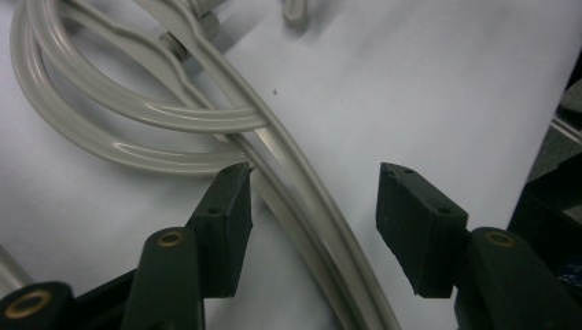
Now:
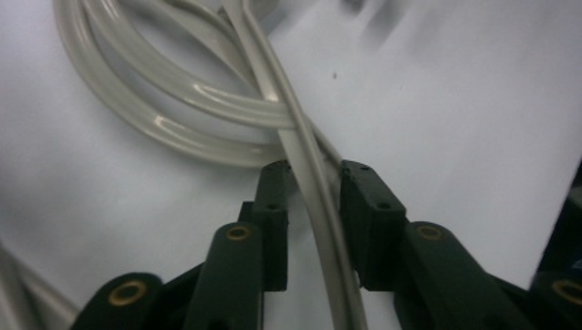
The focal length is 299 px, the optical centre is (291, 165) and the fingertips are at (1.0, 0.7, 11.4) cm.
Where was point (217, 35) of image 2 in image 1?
[158, 59]
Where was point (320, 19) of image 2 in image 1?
[261, 42]
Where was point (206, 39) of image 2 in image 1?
[148, 63]
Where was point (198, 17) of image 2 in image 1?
[140, 44]
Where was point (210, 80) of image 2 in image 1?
[161, 99]
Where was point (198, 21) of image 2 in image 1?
[141, 48]
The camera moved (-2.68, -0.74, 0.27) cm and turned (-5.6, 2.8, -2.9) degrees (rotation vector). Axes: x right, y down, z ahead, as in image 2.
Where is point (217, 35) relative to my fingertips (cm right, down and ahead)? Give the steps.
Same point in image 1: (158, 59)
Lens distortion: small
With the camera's turn undone = (158, 59) rotated by (5.6, -2.8, 2.9) degrees = (141, 14)
Disparity in x = 141 - 217 = -76 px
Pixels from centre = 141 - 291 = -150 px
Depth = (focal length * move right - pixels from centre * move ahead) / disparity = (299 * (-2.68) - (-150) * 0.27) / (-76) = (-801.32 - (-40.5)) / (-76) = -760.82 / (-76) = 10.0 cm
Right of the camera = (x - centre x) * depth / focal length = (217 - 291) * 10.0 / 299 = -2.5 cm
Down from the camera = (y - centre y) * depth / focal length = (35 - 165) * 10.0 / 299 = -4.3 cm
From the fingertips = (right, down, depth) - fingertips = (-2.5, -4.3, 10.0) - (1.0, 0.7, 11.4) = (-3.5, -5.0, -1.4) cm
Between the fingers? no
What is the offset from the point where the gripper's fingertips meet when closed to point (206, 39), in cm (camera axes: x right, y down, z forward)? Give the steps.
Same point in image 1: (148, 63)
Lens distortion: small
With the camera's turn undone = (148, 63) rotated by (5.6, -2.8, 2.9) degrees = (130, 18)
Disparity in x = 130 - 206 = -76 px
Pixels from centre = 130 - 291 = -161 px
Depth = (focal length * move right - pixels from centre * move ahead) / disparity = (299 * (-2.68) - (-161) * 0.27) / (-76) = (-801.32 - (-43.47)) / (-76) = -757.85 / (-76) = 10.0 cm
Right of the camera = (x - centre x) * depth / focal length = (206 - 291) * 10.0 / 299 = -2.8 cm
Down from the camera = (y - centre y) * depth / focal length = (39 - 165) * 10.0 / 299 = -4.2 cm
From the fingertips = (right, down, depth) - fingertips = (-2.8, -4.2, 10.0) - (1.0, 0.7, 11.4) = (-3.8, -4.9, -1.4) cm
Between the fingers? no
